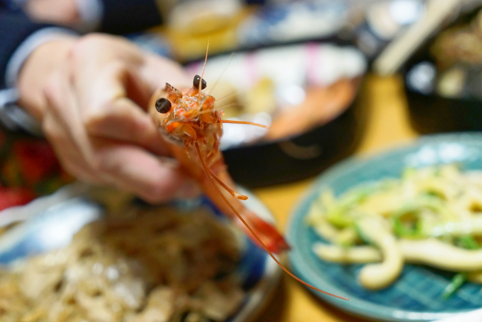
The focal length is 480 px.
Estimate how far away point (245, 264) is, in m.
0.246
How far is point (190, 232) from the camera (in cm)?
25.8
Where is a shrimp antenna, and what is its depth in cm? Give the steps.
Position in the image: (253, 232)
Opposite edges: (194, 142), (341, 299)
Size in the image = √((341 - 194)² + (299 - 142)²) = 215 px
True size ≈ 8.0 cm
Depth = focal length × true size / size in the image = 480 × 8.0 / 215 = 17.9 cm
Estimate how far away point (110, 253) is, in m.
0.239
